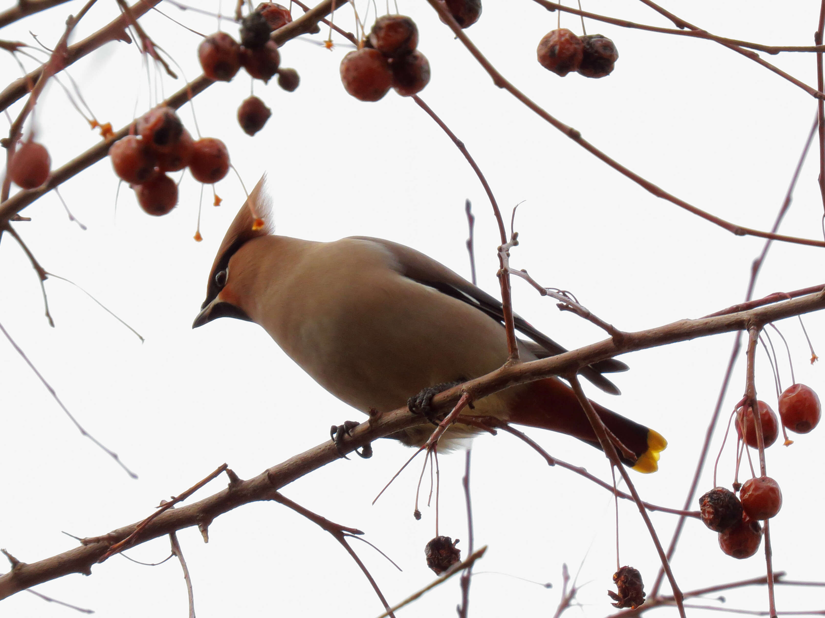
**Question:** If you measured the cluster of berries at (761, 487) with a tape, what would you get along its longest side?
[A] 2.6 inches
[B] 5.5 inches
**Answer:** [A]

